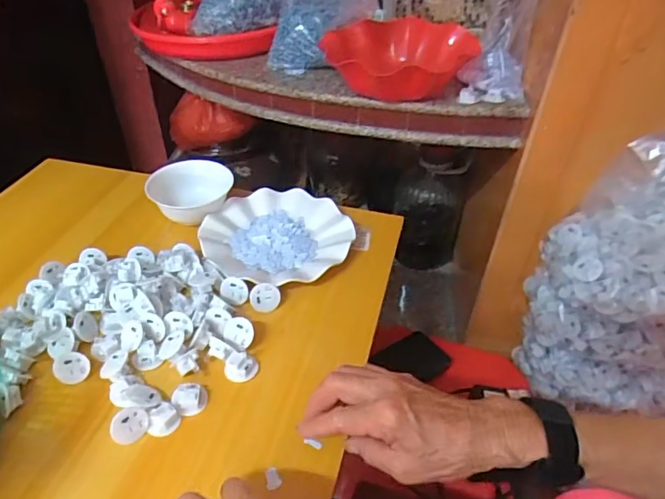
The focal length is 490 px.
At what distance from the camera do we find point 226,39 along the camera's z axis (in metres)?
0.841

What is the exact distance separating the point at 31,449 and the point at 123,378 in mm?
95

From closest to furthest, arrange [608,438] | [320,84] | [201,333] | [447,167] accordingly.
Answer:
[608,438] < [201,333] < [320,84] < [447,167]

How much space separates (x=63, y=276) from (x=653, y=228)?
731mm

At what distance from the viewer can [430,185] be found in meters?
1.148

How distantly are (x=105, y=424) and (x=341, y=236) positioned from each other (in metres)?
0.338

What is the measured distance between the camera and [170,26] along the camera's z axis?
0.898m

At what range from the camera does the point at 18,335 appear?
46.7 cm

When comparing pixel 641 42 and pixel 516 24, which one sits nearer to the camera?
pixel 641 42

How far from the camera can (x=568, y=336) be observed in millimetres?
712

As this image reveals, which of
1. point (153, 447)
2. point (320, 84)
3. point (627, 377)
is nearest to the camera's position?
point (153, 447)

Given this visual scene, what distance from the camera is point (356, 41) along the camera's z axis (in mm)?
799

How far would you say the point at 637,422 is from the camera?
0.376m

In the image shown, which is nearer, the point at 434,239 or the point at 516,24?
the point at 516,24

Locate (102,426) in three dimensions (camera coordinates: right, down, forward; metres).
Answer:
(-0.208, 0.160, 0.415)

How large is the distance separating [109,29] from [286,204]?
0.738m

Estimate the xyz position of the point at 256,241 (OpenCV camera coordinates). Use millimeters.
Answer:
(-97, -10, 605)

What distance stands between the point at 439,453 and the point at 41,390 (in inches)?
14.44

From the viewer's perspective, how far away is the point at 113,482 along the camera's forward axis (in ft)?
1.249

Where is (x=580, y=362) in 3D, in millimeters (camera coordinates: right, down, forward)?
(345, 160, 733)

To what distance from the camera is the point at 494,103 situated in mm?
735

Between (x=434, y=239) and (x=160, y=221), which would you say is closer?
(x=160, y=221)

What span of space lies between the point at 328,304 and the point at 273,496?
0.236 meters
